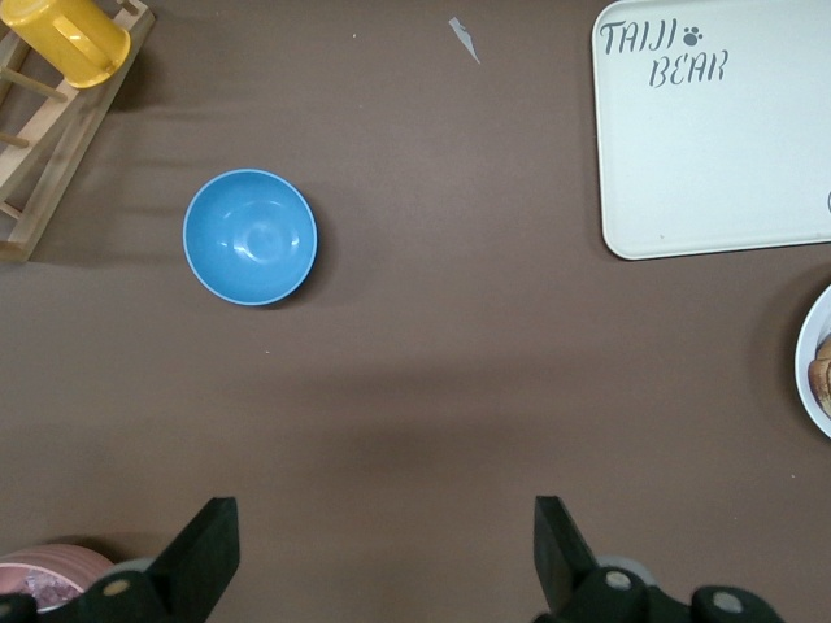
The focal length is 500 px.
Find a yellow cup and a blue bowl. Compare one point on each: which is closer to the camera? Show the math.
Yellow cup: pixel (70, 33), depth ≈ 43.1 cm
Blue bowl: pixel (249, 234), depth ≈ 53.7 cm
Compare the depths: 43.1 < 53.7
Answer: yellow cup
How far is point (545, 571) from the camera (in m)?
0.134
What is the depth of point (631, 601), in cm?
9.7
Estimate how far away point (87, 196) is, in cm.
54.6
